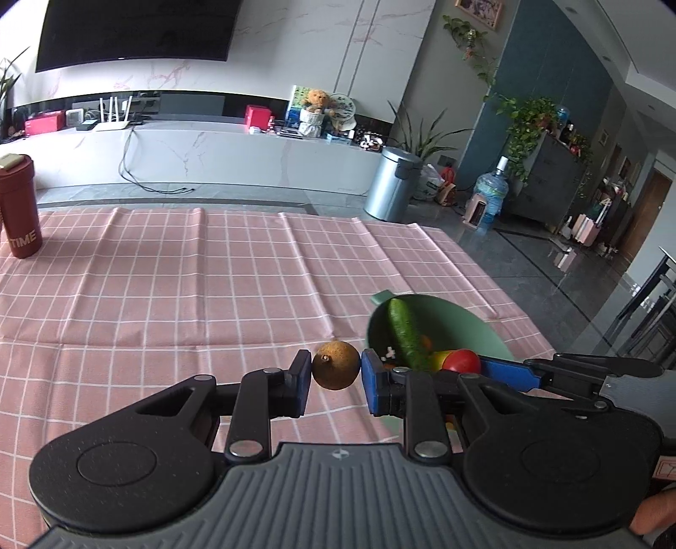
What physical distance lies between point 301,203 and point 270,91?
74.9 centimetres

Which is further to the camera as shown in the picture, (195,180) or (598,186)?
(598,186)

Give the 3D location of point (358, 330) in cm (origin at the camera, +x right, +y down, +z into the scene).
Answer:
(2.7, 6.8, 43.4)

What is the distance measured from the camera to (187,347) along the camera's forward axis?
0.33 metres

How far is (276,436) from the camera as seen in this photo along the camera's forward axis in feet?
0.92

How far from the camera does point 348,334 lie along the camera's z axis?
1.384 feet

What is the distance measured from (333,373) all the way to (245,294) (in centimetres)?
31.1

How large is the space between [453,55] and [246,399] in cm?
257.8

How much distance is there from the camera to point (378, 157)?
6.309ft

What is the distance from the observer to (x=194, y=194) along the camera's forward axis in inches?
58.39

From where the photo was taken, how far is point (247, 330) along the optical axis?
0.38 meters

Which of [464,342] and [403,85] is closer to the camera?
[464,342]

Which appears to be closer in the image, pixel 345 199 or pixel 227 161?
pixel 227 161

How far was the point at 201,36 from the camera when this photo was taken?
3.828 ft

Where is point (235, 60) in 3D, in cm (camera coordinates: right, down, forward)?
(-59.9, -127.6, 141.0)

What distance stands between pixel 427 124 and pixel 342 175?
2.800 ft

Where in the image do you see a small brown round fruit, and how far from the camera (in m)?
(336, 370), 0.146 m

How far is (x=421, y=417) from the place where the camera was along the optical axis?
72mm
